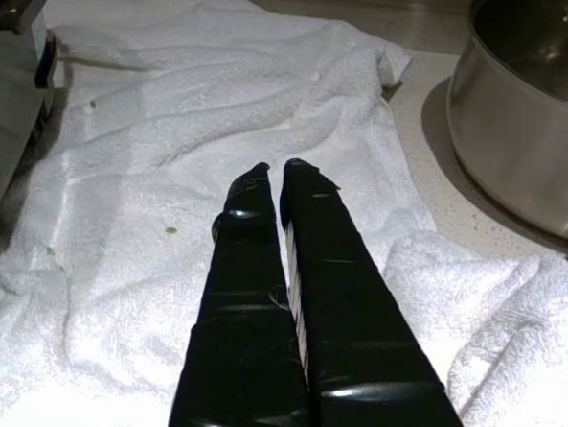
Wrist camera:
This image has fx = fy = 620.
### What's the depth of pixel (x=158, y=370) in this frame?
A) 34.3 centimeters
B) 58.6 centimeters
A

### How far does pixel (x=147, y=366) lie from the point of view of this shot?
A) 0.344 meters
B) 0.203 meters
A

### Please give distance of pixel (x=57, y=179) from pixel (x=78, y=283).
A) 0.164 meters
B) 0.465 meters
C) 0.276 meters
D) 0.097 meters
D

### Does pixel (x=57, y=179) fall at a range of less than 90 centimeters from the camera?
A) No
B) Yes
B

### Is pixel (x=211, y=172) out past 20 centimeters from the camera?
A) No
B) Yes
B

